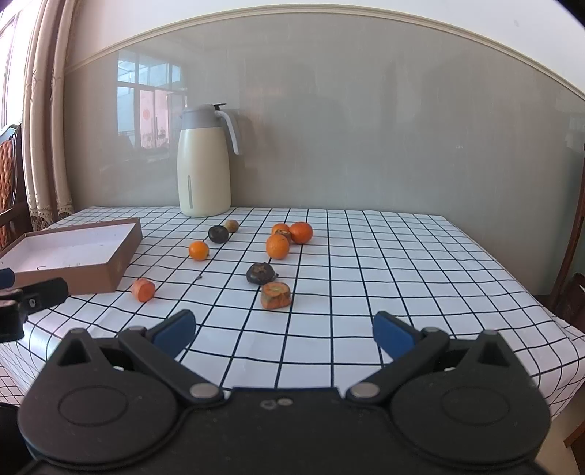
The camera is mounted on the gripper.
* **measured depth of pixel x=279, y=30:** 542 mm
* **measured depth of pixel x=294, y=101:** 621 mm
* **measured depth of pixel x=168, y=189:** 746 mm
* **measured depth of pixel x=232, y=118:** 582 mm
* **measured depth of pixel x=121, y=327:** 272 mm
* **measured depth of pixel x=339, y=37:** 536 mm
